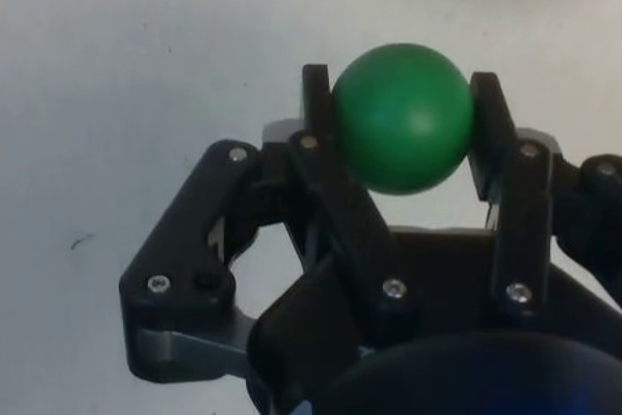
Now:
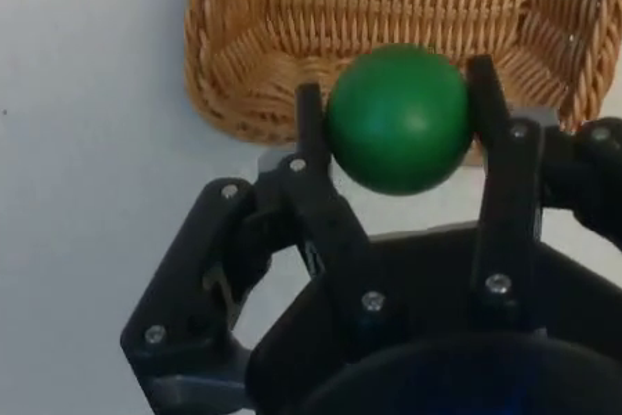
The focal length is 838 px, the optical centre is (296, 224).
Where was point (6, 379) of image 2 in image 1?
out of view
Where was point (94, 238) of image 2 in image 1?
[43, 10]
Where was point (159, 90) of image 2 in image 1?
out of view
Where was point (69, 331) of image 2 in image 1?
out of view
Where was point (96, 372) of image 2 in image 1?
[4, 198]
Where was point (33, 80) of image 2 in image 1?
out of view
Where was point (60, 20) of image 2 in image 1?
out of view
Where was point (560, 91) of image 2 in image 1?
out of view
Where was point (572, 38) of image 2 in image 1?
out of view
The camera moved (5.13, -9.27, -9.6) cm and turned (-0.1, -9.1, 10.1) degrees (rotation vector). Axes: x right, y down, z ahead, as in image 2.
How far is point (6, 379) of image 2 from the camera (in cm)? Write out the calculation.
Match in image 1: out of view, so can't triangulate
Estimated depth: about 56.6 cm
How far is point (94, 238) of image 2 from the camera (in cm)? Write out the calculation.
Match in image 1: (43, 10)
Lens distortion: small
Without the rotation = (43, 10) rotated by (0.1, 9.1, -10.1) degrees = (150, 51)
Shift in y = 51 - 238 = -187 px
Pixels from centre = 51 - 224 = -173 px
Depth = (focal length * move down - pixels from centre * move ahead) / shift = (838 * (-9.27) - (-173) * (-9.6)) / (-187) = (-7768.26 - 1660.8) / (-187) = -9429.06 / (-187) = 50.4 cm
